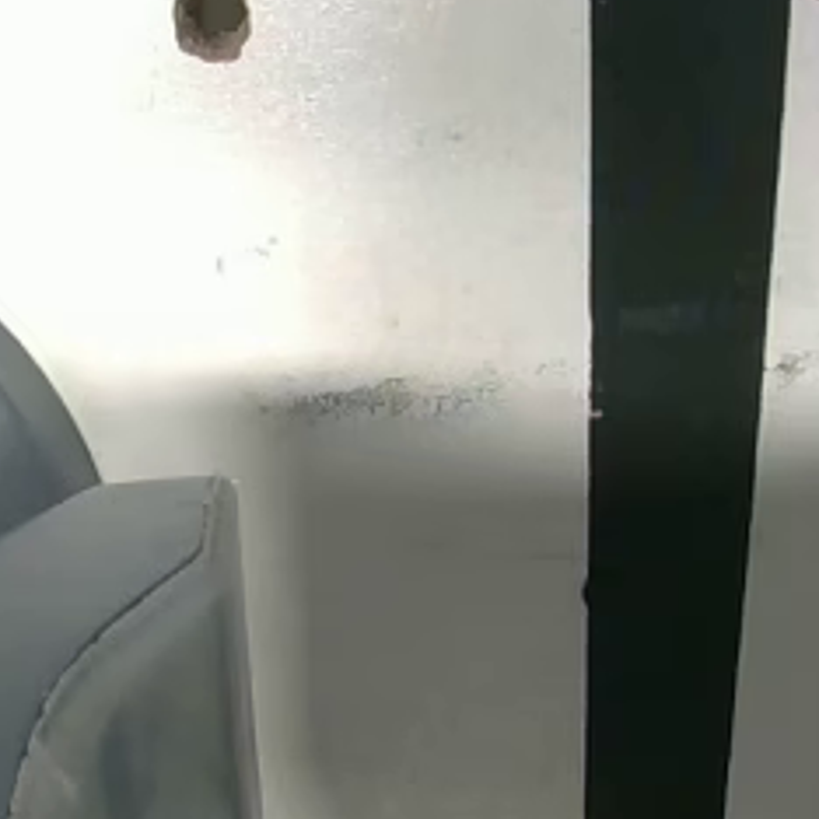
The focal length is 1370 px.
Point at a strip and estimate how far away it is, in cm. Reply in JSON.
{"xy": [677, 407], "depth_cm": 16.6}
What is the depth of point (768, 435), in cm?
16.6
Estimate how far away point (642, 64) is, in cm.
14.5
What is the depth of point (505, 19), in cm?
14.5
